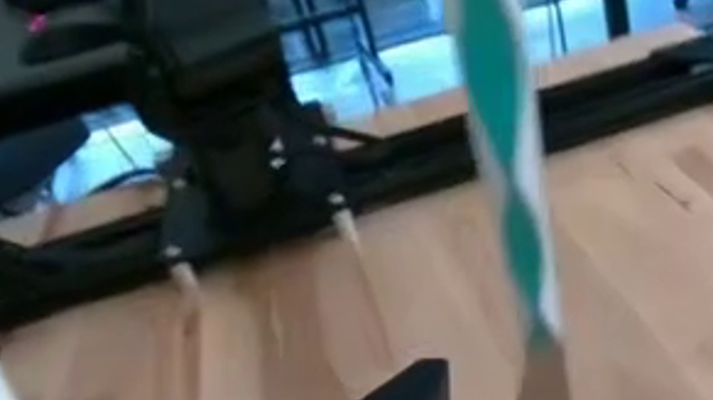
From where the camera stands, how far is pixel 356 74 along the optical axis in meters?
3.445

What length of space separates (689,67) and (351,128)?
0.896 ft

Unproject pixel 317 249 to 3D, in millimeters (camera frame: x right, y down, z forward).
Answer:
(-23, 33, 540)

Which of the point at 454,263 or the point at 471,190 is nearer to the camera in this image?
the point at 454,263

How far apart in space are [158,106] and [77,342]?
0.151 metres

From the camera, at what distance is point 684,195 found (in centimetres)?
46.6

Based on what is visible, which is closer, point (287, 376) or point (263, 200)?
point (287, 376)

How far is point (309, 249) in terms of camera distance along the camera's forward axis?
1.778 feet

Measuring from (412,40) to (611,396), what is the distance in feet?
10.945

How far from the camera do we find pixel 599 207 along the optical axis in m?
0.481

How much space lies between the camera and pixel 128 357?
0.492m

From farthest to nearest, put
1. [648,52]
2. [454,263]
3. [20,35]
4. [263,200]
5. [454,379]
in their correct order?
[20,35] → [648,52] → [263,200] → [454,263] → [454,379]

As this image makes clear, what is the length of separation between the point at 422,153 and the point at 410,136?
23 mm

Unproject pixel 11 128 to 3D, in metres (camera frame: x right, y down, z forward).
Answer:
(-0.333, -0.068, 0.890)

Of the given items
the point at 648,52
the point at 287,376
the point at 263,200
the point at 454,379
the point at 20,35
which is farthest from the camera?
the point at 20,35

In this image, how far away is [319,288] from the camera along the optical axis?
496 mm

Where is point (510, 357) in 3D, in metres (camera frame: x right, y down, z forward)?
(0.076, 0.078, 0.386)

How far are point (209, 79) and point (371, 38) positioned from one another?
3117mm

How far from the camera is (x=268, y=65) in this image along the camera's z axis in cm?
51.4

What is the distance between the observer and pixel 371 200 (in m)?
0.560

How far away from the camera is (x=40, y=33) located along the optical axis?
0.907 metres

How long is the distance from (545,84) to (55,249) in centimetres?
38.1

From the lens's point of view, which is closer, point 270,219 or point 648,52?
point 270,219
